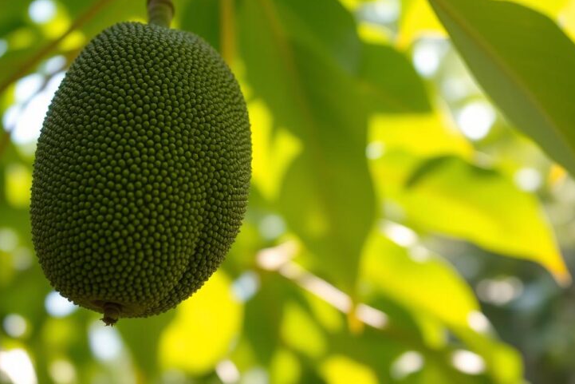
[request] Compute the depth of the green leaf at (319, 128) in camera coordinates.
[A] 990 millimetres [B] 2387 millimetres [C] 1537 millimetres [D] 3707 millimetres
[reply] [C] 1537 millimetres
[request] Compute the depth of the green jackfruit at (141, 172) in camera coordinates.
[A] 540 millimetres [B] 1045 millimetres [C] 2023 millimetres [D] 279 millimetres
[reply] [B] 1045 millimetres
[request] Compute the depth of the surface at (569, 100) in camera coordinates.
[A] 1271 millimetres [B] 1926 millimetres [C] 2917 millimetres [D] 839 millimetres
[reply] [A] 1271 millimetres
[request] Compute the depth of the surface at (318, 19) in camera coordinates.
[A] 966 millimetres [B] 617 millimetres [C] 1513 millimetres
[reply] [C] 1513 millimetres
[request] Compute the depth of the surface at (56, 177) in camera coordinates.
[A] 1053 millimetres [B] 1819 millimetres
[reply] [A] 1053 millimetres
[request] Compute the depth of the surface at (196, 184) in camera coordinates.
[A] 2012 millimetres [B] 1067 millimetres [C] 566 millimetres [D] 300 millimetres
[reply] [B] 1067 millimetres
